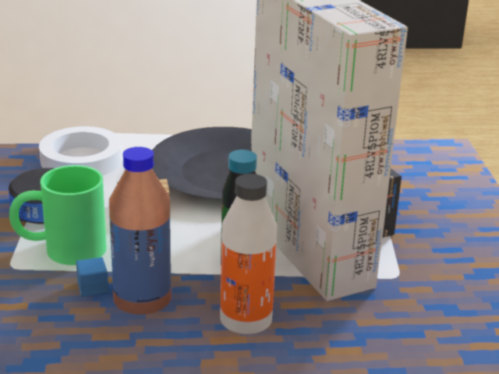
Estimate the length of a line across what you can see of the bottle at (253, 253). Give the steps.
Physical size ~ 5.2 cm
Endpoints: (221, 252), (275, 255)
Apparent size = sqrt((275 - 221)**2 + (255 - 252)**2) = 54 px
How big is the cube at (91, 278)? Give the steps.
Physical size ~ 3.9 cm
Endpoints: (89, 258), (94, 295)
Apparent size = sqrt((94 - 89)**2 + (295 - 258)**2) = 37 px
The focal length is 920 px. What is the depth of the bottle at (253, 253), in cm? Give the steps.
Distance from the camera = focal length * physical size / apparent size = 920 * 5.2 / 54 = 88.6 cm
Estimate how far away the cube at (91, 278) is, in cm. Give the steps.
Distance from the camera = focal length * physical size / apparent size = 920 * 3.9 / 37 = 97.0 cm
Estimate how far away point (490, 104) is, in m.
3.57
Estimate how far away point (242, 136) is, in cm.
128.9
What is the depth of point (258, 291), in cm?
90.3
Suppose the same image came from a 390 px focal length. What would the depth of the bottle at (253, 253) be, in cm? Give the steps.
Distance from the camera = focal length * physical size / apparent size = 390 * 5.2 / 54 = 37.6 cm
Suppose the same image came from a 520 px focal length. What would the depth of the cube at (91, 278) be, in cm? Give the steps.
Distance from the camera = focal length * physical size / apparent size = 520 * 3.9 / 37 = 54.8 cm
